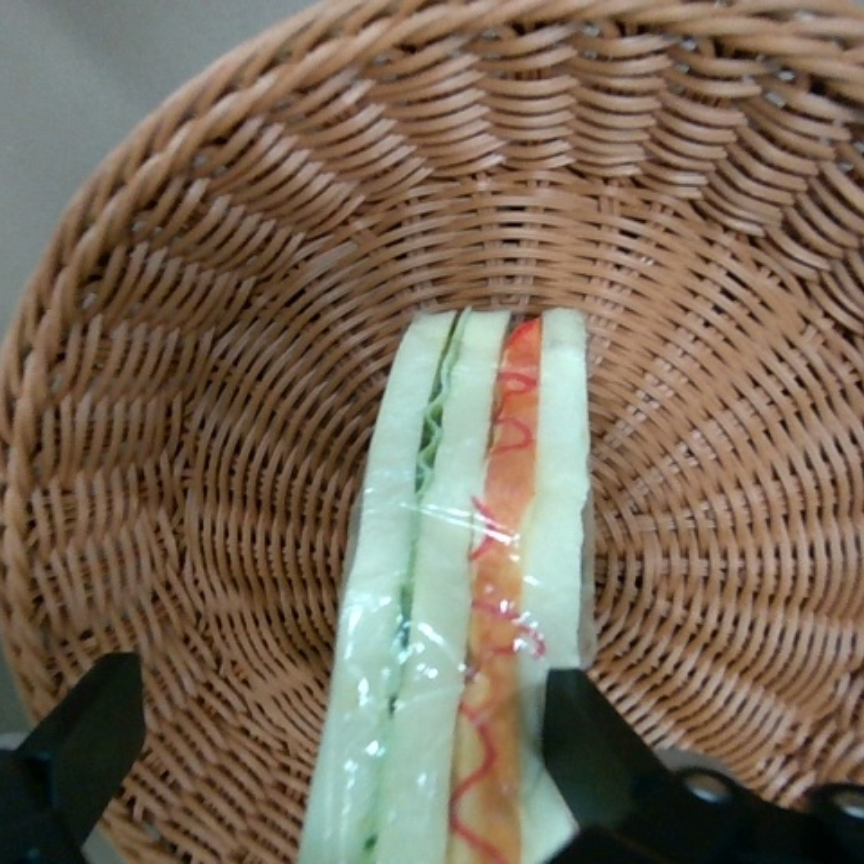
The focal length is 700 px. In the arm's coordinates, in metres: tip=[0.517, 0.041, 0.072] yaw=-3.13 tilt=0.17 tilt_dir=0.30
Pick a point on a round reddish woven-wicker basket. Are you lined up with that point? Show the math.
Round reddish woven-wicker basket: pixel (184, 360)
Going straight down, the gripper lands at: (352, 664)
Offset right in the image ≈ -0.063 m
Offset up in the image ≈ 0.065 m
Image right, in the arm's axes = (cos(yaw), sin(yaw)) = (cos(-3.13), sin(-3.13)) = (-1.000, -0.012)
Image up, in the arm's axes = (-sin(yaw), cos(yaw)) = (0.012, -1.000)
Move = offset right × image right + offset up × image up = -0.063 × (-1.000, -0.012) + 0.065 × (0.012, -1.000) = (0.064, -0.064) m
Target = tip + move = (0.517, 0.041) + (0.064, -0.064) = (0.581, -0.023) m
Length of the move = √(0.064² + (-0.064)²) = 0.091 m
Lined up (within 0.02 m)? 0.091 ≥ 0.02, so no
